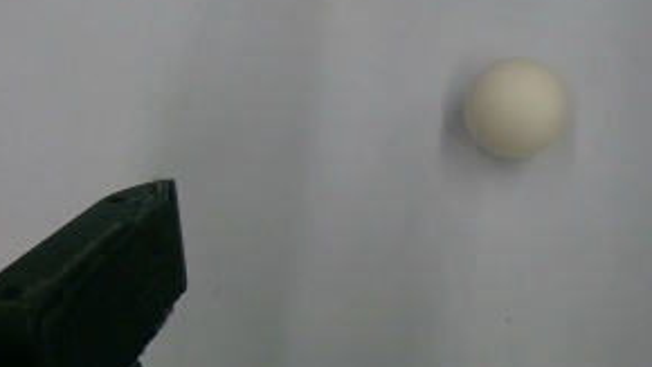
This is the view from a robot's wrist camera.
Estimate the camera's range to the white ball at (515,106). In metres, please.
Looks like 0.179m.
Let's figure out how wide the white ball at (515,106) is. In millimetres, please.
38mm, roughly.
